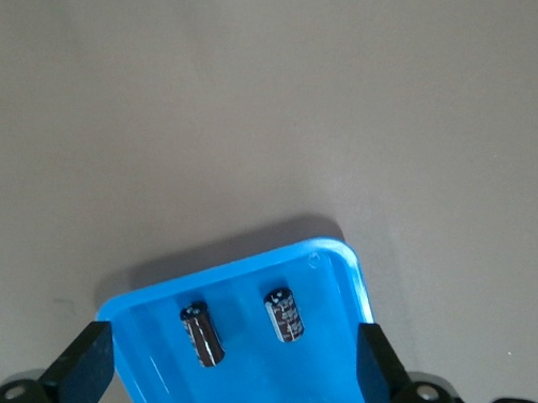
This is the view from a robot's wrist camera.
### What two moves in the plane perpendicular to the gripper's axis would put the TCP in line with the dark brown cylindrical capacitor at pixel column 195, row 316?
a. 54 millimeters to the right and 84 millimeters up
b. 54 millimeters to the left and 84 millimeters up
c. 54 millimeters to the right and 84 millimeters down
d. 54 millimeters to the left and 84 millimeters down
d

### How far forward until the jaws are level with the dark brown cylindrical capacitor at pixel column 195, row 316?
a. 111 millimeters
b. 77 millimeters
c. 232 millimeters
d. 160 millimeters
c

